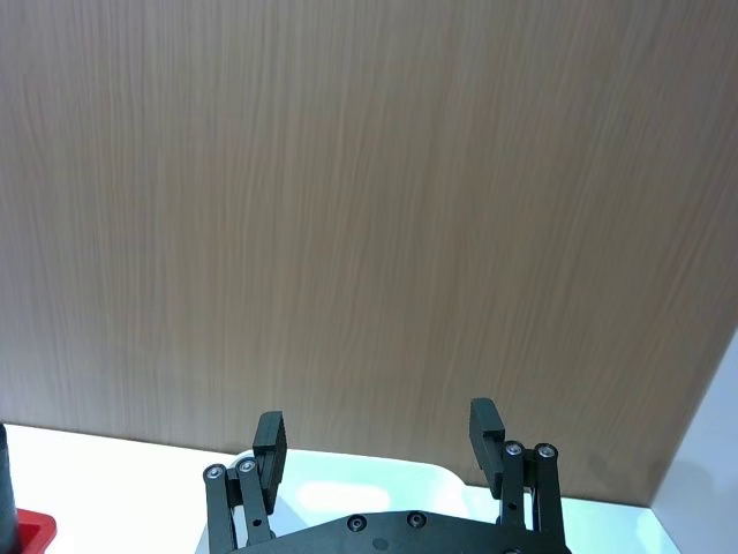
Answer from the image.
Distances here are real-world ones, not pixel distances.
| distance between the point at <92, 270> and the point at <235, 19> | 27.2 cm. |
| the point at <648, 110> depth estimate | 36.1 cm. |
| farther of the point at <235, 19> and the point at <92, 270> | The point at <92, 270>. |
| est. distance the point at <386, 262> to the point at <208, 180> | 17.7 cm. |
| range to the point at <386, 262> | 42.4 cm. |
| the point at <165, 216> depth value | 41.9 cm. |
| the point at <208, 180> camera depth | 40.5 cm. |
